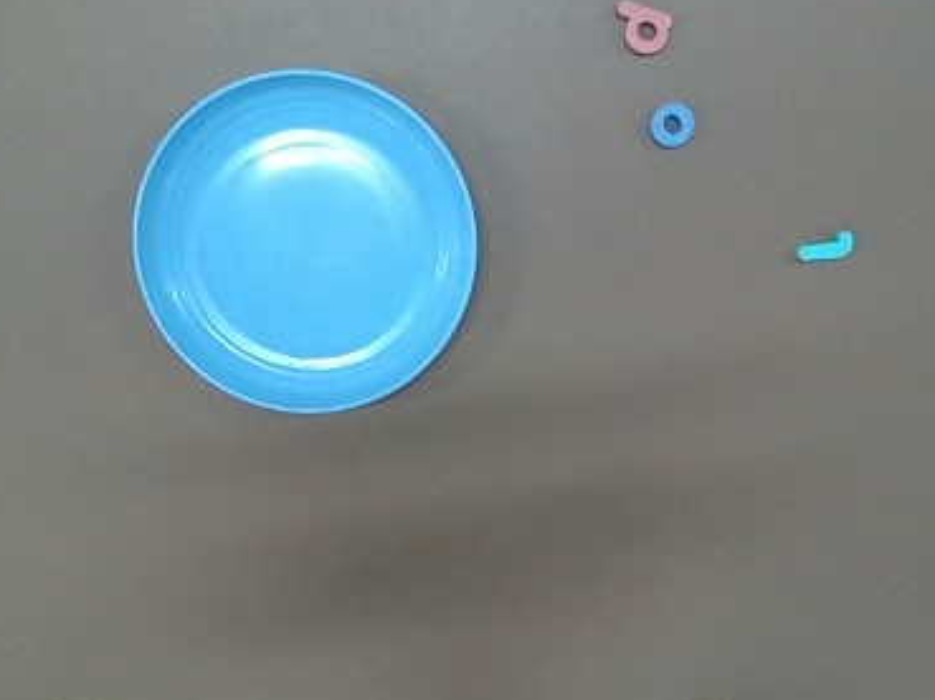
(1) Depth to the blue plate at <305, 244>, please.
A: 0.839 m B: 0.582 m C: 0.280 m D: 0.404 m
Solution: B
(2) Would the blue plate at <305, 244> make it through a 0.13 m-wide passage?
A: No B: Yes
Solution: A
